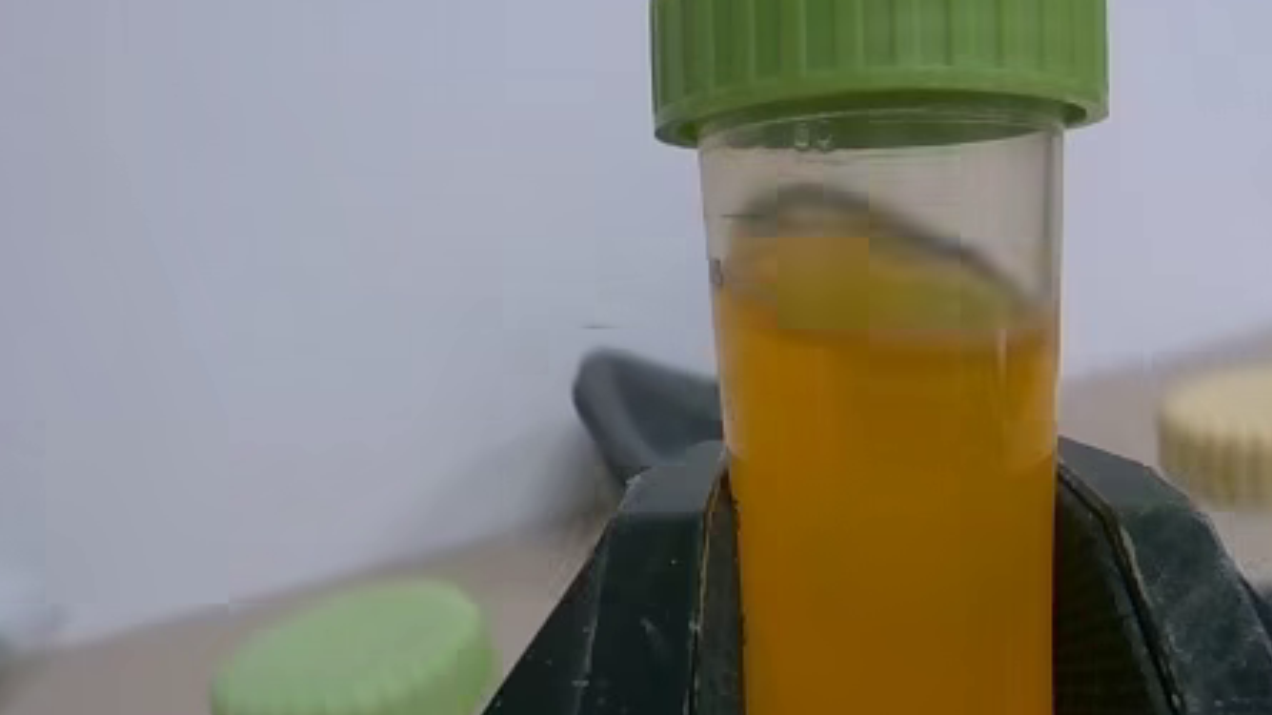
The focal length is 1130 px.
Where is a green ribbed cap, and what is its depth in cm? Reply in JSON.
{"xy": [856, 1], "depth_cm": 6.7}
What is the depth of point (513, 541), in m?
0.511
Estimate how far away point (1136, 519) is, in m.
0.074
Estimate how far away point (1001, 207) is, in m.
0.074
